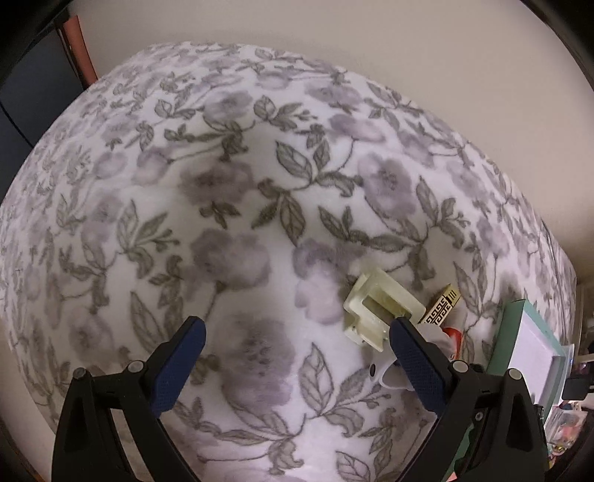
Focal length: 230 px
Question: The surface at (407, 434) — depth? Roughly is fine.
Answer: The picture puts the surface at (407, 434) at a depth of 133 mm.

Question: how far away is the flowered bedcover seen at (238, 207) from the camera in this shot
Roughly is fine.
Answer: The camera is separated from the flowered bedcover seen at (238, 207) by 181 mm.

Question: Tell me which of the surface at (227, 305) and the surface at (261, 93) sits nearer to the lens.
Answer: Weighing the surface at (227, 305) against the surface at (261, 93) for camera distance, the nearer is the surface at (227, 305).

